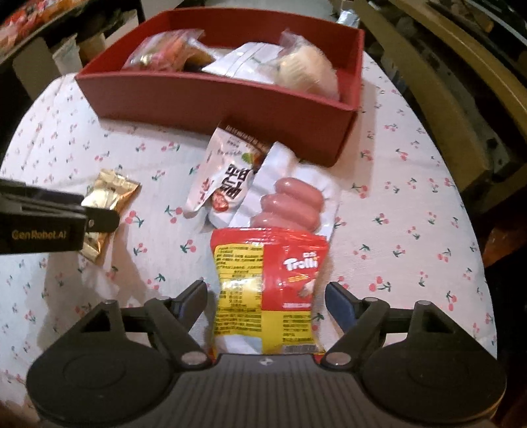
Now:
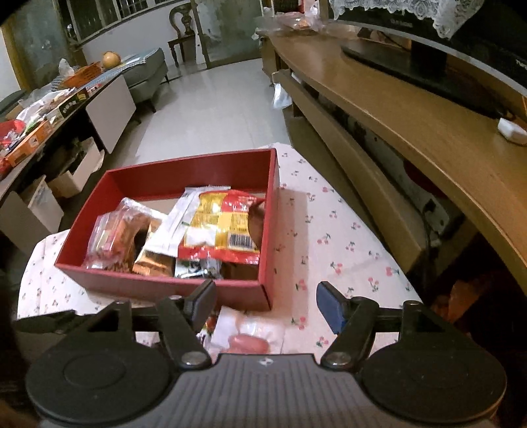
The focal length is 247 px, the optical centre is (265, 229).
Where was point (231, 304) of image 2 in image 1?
[294, 140]
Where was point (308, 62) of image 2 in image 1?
out of view
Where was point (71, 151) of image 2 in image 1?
[110, 19]
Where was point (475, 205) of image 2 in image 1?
out of view
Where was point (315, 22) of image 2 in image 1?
out of view
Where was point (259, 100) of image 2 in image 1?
hidden
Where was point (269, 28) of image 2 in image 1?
out of view
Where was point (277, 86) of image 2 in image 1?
[344, 12]
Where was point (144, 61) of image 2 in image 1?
out of view
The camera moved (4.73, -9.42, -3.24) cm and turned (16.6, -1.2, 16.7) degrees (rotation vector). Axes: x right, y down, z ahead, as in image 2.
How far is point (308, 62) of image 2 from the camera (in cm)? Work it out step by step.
Match in image 1: out of view, so can't triangulate
Depth ~ 43.3 cm
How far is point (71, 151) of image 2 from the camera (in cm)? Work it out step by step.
Match in image 1: (110, 19)
Lens distortion: too large to triangulate
Depth ~ 75.2 cm
